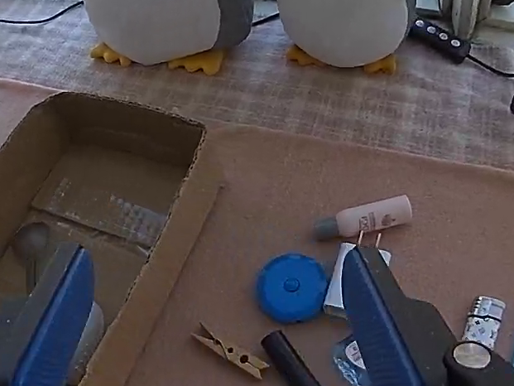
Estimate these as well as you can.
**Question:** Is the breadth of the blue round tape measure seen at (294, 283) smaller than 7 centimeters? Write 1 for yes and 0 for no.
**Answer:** 1

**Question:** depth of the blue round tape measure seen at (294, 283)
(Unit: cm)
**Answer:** Estimated at 33.3 centimeters.

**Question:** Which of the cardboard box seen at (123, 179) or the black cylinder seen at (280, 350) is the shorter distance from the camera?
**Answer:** The black cylinder, it seems.

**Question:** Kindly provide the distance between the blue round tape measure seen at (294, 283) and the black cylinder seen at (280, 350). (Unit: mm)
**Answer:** About 49 millimeters apart.

